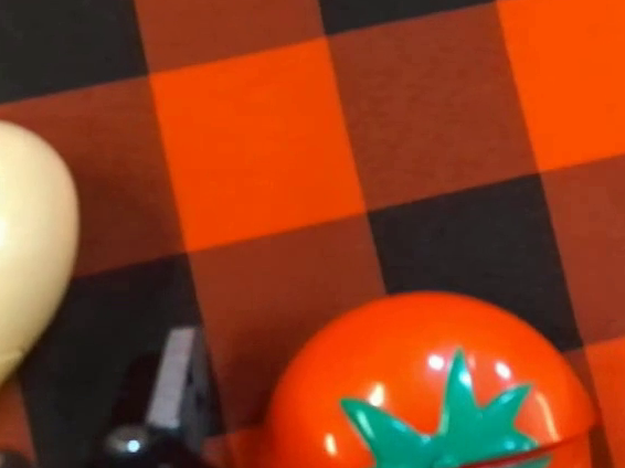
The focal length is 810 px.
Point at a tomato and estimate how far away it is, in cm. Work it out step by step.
Position in the image: (430, 416)
Endpoints: (266, 419), (595, 419)
Span in the image = 595 - 266 = 329 px
Real span ~ 5.8 cm
Depth = focal length * real span / span in the image = 810 * 5.8 / 329 = 14.3 cm
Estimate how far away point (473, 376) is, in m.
0.136
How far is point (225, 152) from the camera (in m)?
0.182
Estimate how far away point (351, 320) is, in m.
0.146
